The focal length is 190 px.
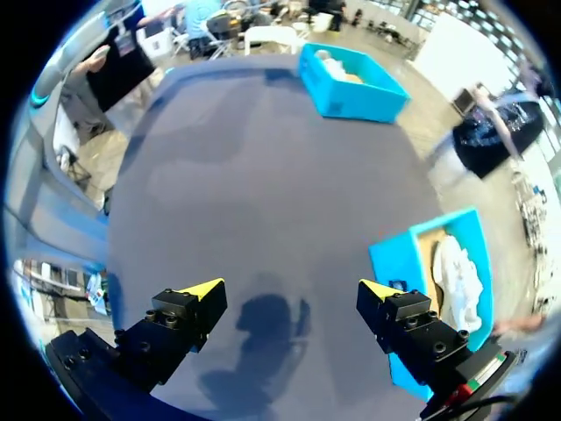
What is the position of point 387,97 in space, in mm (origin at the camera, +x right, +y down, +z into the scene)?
(295, -368, 436)

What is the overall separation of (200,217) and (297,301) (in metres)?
0.257

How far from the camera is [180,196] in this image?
361mm

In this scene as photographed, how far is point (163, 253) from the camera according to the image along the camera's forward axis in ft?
1.027

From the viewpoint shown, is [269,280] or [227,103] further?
[227,103]

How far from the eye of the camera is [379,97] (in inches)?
17.23

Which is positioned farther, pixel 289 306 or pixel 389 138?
pixel 389 138

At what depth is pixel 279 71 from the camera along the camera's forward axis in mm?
598

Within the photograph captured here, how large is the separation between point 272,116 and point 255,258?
396 millimetres

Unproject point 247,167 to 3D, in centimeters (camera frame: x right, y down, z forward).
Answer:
(-10.4, -11.2, 40.8)

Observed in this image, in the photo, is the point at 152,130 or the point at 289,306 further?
the point at 152,130

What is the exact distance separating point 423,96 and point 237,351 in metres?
4.591

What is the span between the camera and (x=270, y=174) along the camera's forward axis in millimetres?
408

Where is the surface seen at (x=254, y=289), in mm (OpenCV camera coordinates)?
(-71, 138, 319)

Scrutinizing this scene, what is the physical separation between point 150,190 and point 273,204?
1.033ft

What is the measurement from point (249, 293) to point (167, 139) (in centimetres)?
47.0

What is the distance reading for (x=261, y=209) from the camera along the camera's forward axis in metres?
0.377

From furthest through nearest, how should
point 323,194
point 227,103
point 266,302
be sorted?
point 227,103 → point 323,194 → point 266,302

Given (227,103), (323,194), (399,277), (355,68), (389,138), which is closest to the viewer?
(399,277)

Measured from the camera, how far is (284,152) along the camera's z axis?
1.432 feet

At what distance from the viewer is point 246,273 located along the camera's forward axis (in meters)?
0.328

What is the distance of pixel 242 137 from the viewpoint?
439mm

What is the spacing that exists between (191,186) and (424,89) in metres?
4.992
